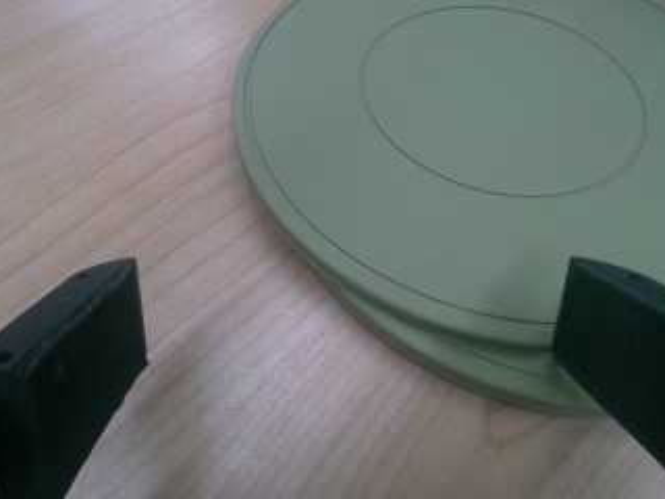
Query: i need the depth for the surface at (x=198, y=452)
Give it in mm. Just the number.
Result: 99
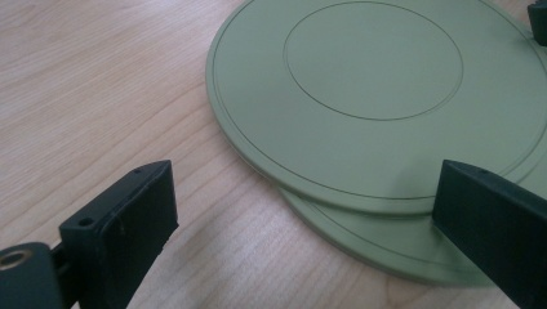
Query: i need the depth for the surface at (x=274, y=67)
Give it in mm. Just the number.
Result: 120
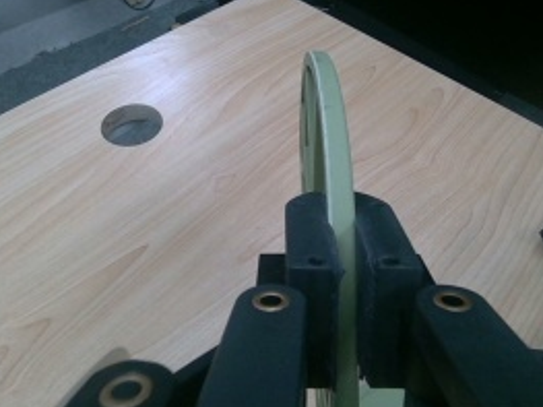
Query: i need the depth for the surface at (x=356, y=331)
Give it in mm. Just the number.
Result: 86
